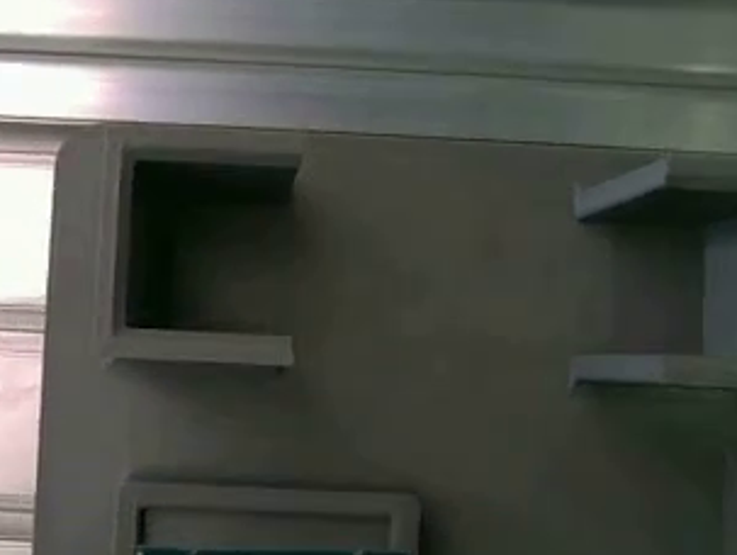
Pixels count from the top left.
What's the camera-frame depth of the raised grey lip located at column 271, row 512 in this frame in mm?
about 184 mm

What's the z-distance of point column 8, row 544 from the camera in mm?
about 192 mm

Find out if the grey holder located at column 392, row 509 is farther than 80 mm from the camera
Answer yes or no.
yes

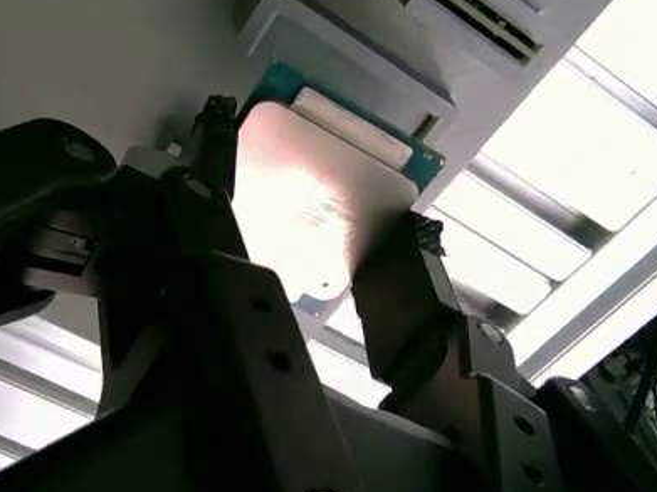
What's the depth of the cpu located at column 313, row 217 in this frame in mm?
about 148 mm

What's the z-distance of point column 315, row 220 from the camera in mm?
about 149 mm

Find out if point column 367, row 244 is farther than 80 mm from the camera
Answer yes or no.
yes

